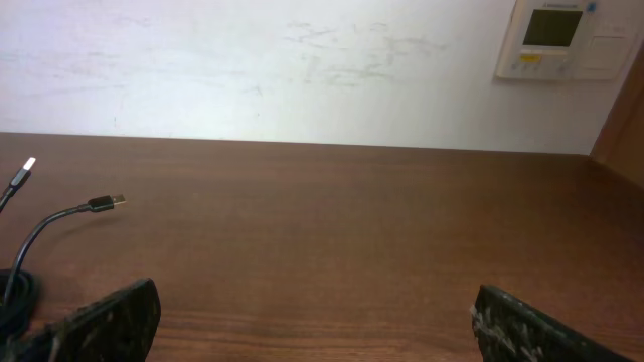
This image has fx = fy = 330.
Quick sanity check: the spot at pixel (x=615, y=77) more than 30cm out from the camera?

Yes

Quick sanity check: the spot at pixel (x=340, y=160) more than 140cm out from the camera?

No

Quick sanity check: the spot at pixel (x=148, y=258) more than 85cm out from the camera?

No

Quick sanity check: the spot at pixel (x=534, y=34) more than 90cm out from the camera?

No

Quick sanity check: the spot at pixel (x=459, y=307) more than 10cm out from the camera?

Yes

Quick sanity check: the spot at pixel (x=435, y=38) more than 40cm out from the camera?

Yes

